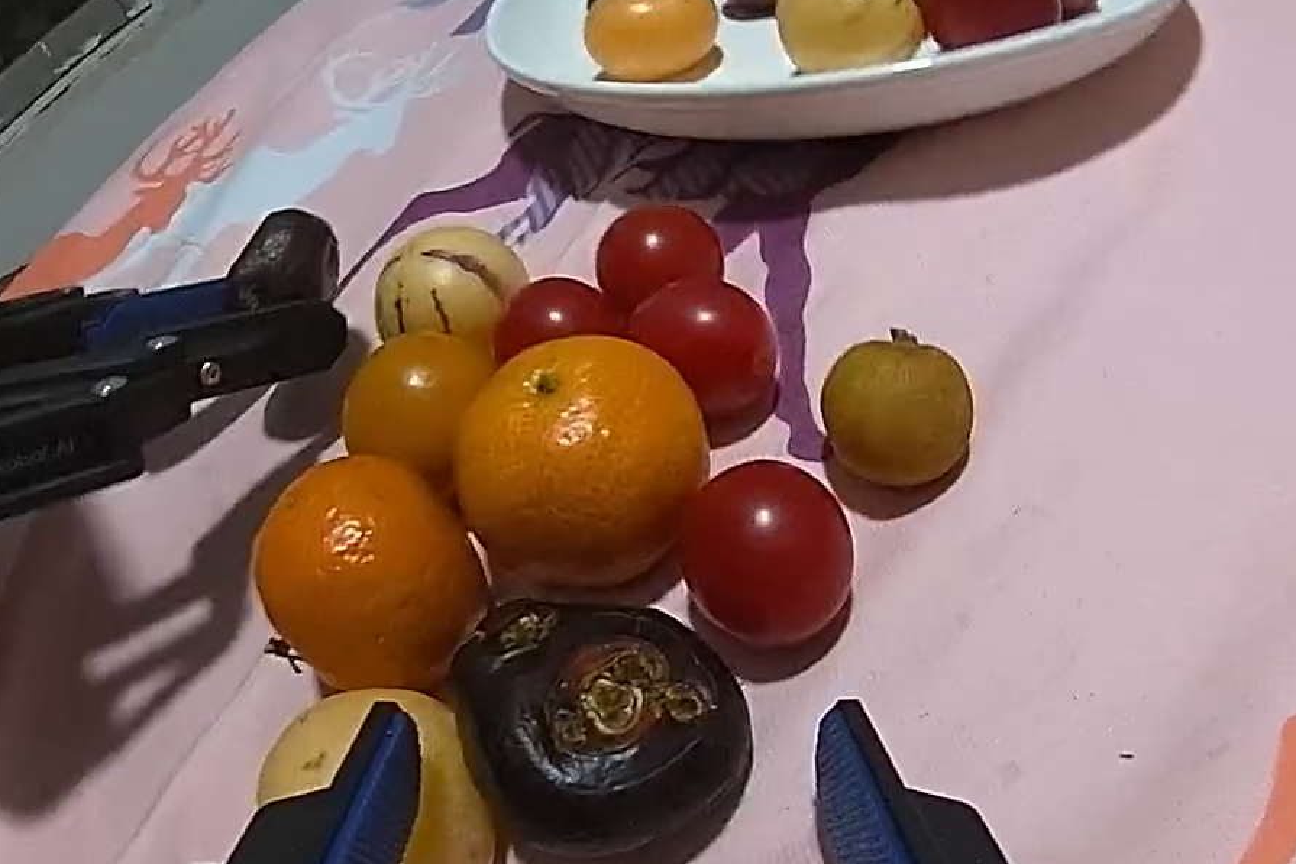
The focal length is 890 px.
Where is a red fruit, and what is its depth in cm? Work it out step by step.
Position in the image: (707, 329)
Edge pixels: (665, 287), (770, 402)
Size in pixels = sqrt((770 - 665)**2 + (402 - 287)**2) = 156 px
Actual size ~ 3.2 cm
Depth = focal length * actual size / size in pixels = 890 * 3.2 / 156 = 18.3 cm
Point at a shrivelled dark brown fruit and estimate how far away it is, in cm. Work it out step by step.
Position in the image: (603, 721)
Edge pixels: (472, 759), (731, 671)
Size in pixels = sqrt((731 - 472)**2 + (759 - 671)**2) = 274 px
Actual size ~ 4.2 cm
Depth = focal length * actual size / size in pixels = 890 * 4.2 / 274 = 13.6 cm
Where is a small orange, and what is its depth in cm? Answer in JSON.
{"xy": [369, 578], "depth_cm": 14.5}
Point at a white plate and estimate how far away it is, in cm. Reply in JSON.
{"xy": [756, 100], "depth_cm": 20.1}
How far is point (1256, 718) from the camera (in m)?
0.109
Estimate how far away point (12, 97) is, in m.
1.072
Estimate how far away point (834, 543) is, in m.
0.139
